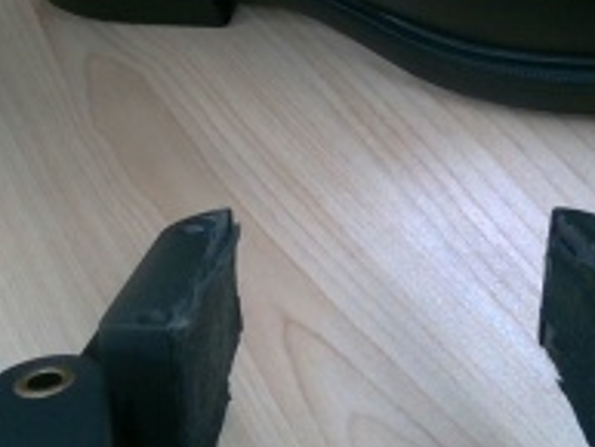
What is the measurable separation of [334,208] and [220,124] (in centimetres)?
5.0

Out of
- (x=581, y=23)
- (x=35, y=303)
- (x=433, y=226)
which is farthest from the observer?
(x=35, y=303)

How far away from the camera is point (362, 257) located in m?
0.18

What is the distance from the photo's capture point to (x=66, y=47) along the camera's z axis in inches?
9.74

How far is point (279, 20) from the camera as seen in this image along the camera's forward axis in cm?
22.8

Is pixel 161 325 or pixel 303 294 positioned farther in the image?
pixel 303 294

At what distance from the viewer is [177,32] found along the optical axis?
237 mm

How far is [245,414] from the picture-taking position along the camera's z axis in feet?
0.56

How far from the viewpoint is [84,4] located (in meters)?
0.24

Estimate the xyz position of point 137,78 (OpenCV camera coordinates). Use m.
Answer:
(-0.054, -0.049, 0.232)

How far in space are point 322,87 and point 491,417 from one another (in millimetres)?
111

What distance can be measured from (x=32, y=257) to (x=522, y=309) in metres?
0.14

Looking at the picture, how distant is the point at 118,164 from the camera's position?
0.22m

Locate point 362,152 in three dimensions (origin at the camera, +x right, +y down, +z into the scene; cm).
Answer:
(1.9, -2.1, 19.6)

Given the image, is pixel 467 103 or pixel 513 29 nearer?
pixel 513 29

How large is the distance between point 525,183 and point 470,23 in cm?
4.5

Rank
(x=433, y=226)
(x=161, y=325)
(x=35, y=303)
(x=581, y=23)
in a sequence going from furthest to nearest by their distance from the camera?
(x=35, y=303) → (x=433, y=226) → (x=581, y=23) → (x=161, y=325)

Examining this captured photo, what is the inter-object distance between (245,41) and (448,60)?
7.6cm

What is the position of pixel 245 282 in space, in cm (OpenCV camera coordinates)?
(-1.4, 1.6, 18.6)

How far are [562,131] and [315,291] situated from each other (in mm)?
82

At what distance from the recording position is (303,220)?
0.625ft

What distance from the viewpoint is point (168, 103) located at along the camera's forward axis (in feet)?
0.73

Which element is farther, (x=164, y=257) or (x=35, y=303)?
(x=35, y=303)
